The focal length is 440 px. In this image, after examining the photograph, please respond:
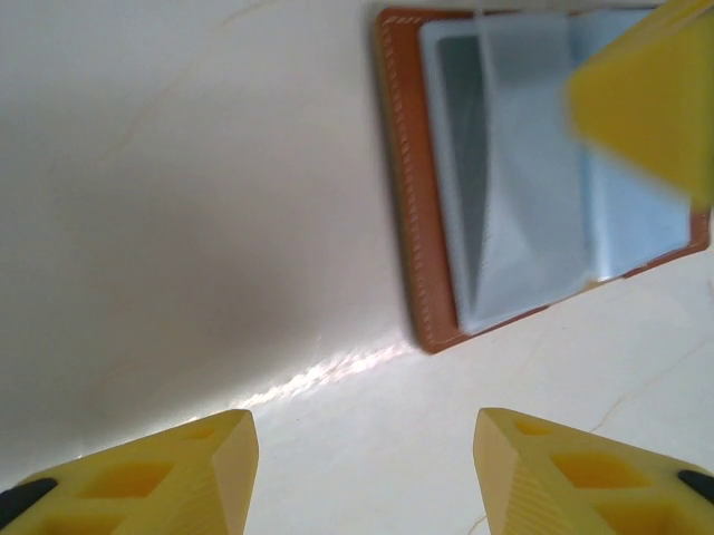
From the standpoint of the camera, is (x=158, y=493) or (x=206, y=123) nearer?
(x=158, y=493)

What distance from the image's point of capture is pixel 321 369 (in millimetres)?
134

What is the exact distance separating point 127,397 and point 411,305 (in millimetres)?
86

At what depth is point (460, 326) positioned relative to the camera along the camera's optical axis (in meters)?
0.147

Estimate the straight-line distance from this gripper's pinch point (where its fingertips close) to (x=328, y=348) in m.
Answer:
0.043

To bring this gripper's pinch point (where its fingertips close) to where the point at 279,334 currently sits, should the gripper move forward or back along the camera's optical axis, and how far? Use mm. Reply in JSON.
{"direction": "forward", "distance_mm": 33}

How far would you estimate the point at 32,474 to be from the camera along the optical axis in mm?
104

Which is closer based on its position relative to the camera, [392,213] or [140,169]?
[140,169]

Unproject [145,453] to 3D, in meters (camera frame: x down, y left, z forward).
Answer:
(0.031, 0.035, 0.072)

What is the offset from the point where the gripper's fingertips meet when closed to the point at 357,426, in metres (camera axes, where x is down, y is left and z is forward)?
(0.017, 0.002, 0.049)

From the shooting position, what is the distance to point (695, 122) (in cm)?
7.6

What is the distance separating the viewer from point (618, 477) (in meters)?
0.067

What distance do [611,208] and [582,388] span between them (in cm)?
7.8

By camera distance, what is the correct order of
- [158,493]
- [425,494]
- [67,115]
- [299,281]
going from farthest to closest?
[425,494]
[299,281]
[67,115]
[158,493]

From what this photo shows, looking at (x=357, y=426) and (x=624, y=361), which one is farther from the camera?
(x=624, y=361)

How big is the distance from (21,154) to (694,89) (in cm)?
13.3

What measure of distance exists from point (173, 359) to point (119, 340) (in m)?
0.014

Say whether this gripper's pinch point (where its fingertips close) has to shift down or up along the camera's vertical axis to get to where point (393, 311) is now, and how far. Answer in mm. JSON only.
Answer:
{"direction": "up", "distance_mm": 20}

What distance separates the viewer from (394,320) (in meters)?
0.143

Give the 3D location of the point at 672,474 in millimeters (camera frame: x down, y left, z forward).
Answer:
(30, -45, 62)

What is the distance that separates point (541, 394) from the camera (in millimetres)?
179

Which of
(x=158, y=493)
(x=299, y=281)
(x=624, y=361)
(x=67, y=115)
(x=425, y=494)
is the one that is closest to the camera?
(x=158, y=493)

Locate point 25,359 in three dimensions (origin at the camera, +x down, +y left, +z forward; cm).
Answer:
(2.2, 7.7, 10.1)

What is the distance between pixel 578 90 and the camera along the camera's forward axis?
99 millimetres

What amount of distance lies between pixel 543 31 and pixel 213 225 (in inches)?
4.95

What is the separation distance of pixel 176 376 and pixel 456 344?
0.092 metres

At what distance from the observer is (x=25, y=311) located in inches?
3.93
